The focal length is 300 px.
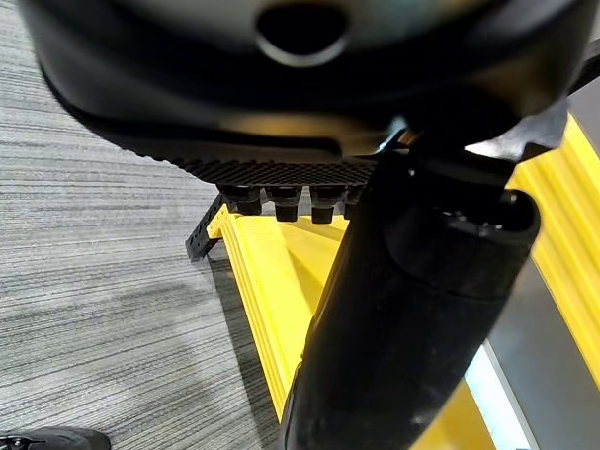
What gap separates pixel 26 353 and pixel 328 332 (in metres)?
0.544

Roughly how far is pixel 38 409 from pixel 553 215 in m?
0.617

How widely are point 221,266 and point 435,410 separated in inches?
22.92

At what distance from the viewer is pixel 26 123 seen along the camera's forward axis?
0.560m

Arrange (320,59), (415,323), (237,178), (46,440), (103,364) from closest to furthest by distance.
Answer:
1. (320,59)
2. (415,323)
3. (237,178)
4. (46,440)
5. (103,364)

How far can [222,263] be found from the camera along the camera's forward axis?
62.7cm

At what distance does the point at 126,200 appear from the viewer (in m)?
0.591

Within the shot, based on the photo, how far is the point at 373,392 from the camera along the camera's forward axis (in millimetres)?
77

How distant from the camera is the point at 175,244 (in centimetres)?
59.4

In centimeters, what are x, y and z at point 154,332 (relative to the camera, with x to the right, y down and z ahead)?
(-24.7, 18.4, 51.4)

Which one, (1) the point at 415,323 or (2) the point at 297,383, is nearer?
(1) the point at 415,323

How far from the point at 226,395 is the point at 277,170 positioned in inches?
21.80

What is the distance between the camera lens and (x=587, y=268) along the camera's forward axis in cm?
15.8

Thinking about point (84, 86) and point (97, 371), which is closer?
point (84, 86)

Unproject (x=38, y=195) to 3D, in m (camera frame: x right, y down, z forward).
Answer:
(-0.439, -0.049, 0.522)

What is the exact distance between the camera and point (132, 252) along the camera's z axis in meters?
0.550

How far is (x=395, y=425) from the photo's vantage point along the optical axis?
0.256 ft

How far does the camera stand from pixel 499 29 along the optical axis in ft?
0.138

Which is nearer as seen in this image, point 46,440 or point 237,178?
point 237,178

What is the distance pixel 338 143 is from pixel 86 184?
2.127ft

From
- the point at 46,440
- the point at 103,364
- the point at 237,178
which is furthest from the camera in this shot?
the point at 103,364

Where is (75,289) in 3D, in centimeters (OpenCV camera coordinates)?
(-35.8, 10.3, 49.0)

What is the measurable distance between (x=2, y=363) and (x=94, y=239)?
21.0 cm
